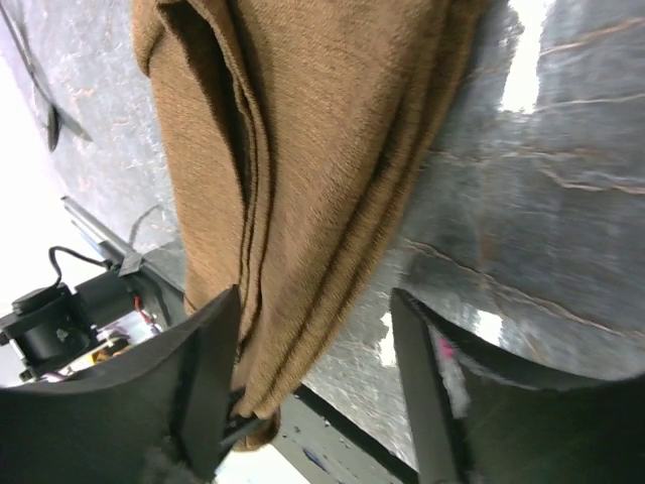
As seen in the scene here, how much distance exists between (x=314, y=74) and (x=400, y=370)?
0.332 feet

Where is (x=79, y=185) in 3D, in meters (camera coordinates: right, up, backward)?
(-0.332, 0.080, -0.537)

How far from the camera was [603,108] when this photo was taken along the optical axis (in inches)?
3.36

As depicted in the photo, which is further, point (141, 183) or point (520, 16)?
point (141, 183)

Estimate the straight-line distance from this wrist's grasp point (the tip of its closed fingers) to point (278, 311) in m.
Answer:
0.02

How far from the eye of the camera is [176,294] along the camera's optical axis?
0.41 m

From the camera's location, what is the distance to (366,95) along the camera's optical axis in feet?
0.35

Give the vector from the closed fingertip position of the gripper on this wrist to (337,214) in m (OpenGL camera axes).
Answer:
(0.007, 0.030, 0.022)

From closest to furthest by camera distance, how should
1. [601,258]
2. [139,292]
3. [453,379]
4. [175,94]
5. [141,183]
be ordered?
[453,379]
[601,258]
[175,94]
[141,183]
[139,292]

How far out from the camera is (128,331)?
758 mm

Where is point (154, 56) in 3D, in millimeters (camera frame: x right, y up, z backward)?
(-75, 84, -177)

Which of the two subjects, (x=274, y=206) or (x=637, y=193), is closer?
(x=637, y=193)

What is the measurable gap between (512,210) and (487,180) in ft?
0.04

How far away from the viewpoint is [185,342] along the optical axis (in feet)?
0.31

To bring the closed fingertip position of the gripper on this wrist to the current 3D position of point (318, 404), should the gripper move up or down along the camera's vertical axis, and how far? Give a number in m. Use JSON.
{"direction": "down", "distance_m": 0.091}

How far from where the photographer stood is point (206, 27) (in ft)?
0.50

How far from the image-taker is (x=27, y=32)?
392mm

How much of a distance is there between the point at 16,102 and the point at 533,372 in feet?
2.58

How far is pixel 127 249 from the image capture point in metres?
0.49

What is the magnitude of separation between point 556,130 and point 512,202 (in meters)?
0.02

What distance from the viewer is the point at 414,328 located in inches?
4.26

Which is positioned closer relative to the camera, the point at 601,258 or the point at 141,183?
the point at 601,258

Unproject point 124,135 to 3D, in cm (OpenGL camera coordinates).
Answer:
(-15.8, 8.7, -31.6)

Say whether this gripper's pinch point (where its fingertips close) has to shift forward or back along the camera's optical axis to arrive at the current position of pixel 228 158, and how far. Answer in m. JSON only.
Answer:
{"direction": "forward", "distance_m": 0.033}

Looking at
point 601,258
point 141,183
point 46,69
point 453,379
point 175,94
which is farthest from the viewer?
point 46,69

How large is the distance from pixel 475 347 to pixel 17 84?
2.250 ft

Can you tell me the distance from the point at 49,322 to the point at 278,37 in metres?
0.44
